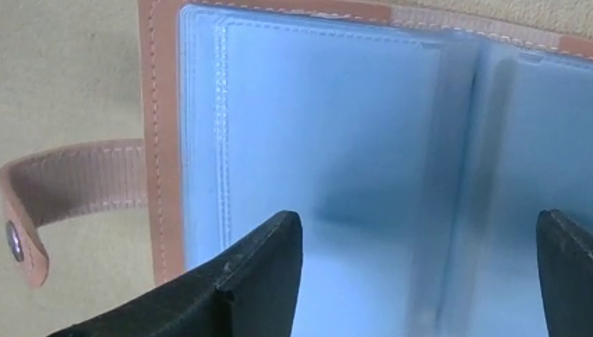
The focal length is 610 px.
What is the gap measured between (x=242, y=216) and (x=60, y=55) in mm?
92

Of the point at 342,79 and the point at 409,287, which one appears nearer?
the point at 342,79

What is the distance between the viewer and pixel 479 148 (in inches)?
5.77

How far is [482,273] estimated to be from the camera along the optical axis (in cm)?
15.8

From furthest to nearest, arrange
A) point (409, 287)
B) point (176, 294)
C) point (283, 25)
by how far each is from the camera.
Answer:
point (409, 287), point (283, 25), point (176, 294)

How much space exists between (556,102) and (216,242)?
9.6 cm

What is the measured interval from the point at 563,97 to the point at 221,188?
8.9 cm

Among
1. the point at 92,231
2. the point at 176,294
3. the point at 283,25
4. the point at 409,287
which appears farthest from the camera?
the point at 92,231

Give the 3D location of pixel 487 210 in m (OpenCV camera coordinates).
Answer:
(0.049, 0.011, 0.151)

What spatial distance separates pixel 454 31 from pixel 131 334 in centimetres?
10.0

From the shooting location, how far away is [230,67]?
0.488 ft

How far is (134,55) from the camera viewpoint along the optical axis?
200 millimetres

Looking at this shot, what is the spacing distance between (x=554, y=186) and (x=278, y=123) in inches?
2.72

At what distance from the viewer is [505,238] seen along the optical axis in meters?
0.150

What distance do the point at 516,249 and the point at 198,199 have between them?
0.276ft

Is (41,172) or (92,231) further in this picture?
(92,231)

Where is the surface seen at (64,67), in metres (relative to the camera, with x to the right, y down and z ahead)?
(-0.073, -0.033, 0.216)

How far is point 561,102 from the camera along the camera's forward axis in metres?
0.131

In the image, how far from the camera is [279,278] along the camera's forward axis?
0.421 ft

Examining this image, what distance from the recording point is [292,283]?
140mm

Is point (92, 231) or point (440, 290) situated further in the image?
point (92, 231)

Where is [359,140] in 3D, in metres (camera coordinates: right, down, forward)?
(0.016, -0.007, 0.148)

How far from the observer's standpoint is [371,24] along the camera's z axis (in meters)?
0.139
